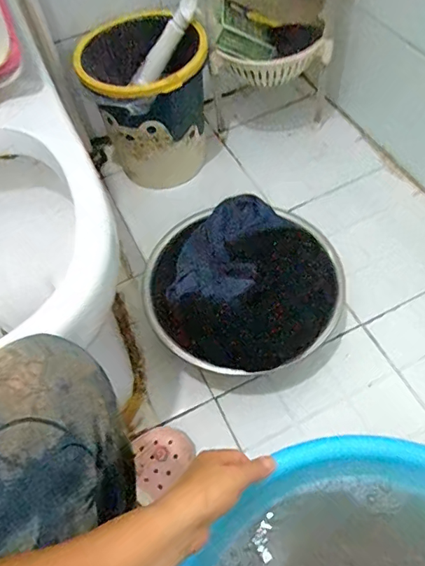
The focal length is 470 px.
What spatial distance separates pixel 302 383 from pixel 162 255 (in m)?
0.33

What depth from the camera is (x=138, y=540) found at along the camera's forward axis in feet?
1.12

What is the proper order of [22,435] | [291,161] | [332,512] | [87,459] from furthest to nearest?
1. [291,161]
2. [332,512]
3. [87,459]
4. [22,435]

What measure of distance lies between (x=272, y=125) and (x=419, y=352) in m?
0.64

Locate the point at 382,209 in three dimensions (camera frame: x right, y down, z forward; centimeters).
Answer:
(36.3, -15.7, 100.7)

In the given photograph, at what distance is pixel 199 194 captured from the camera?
1058 millimetres

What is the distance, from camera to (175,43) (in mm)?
953

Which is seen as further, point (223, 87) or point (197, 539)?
point (223, 87)

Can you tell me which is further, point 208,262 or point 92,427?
point 208,262

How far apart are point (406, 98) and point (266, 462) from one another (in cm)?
101.4

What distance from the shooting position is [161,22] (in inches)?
37.40

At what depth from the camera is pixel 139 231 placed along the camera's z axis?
103.8 centimetres

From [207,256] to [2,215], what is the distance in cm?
32.0

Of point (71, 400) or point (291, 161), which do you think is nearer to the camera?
point (71, 400)

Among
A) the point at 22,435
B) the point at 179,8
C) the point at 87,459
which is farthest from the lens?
the point at 179,8

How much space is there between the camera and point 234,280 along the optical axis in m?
0.73

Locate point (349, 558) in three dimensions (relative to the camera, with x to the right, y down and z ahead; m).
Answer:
(0.136, 0.274, 0.469)

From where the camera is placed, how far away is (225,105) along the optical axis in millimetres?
1167

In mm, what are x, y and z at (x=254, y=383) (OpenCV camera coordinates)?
(72, 173, 812)

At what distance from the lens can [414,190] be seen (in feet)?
3.34

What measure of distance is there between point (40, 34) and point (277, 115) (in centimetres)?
57.0

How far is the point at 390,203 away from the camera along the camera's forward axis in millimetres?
1011

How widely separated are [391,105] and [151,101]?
625 millimetres
